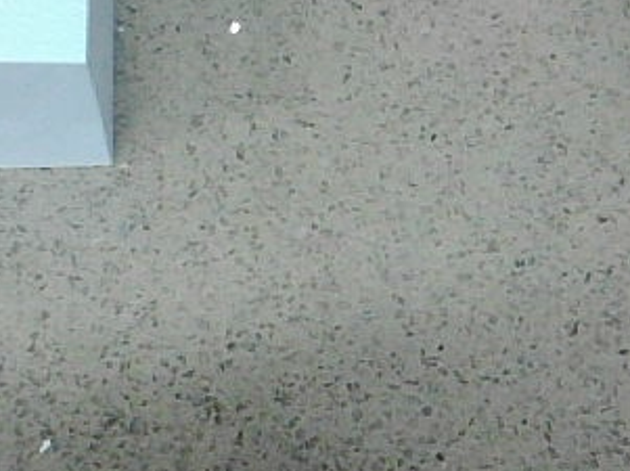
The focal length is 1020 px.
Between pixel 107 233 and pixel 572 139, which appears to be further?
pixel 572 139

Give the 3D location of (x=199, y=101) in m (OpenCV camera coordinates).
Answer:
(-0.037, -0.044, 0.333)

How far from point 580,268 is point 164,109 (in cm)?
14.1

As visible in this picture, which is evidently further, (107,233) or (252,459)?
(107,233)

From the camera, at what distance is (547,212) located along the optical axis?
1.068 feet

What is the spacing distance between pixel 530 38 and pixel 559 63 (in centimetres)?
1.3

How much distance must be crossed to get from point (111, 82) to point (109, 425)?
4.28 inches

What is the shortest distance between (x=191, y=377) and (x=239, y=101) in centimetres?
9.3

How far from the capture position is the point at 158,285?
30.8 centimetres

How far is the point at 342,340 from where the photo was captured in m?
0.305

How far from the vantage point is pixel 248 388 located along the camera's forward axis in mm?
297

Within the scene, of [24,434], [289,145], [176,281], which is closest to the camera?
[24,434]

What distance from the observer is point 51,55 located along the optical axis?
0.267 meters

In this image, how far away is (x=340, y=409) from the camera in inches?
11.67

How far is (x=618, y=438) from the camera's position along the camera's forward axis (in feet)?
0.979

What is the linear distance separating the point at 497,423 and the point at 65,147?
152 millimetres

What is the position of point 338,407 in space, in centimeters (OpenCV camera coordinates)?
(0.7, 5.0, 29.7)

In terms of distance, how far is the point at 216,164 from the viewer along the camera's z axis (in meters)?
0.325

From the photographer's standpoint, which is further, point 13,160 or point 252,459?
point 13,160

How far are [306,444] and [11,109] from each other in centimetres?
12.6

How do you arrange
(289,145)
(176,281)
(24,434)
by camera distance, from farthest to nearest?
(289,145) → (176,281) → (24,434)

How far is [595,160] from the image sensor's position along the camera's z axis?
1.095 ft

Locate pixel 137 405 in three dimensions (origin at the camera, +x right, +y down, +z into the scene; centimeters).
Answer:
(-5.1, 4.8, 29.3)
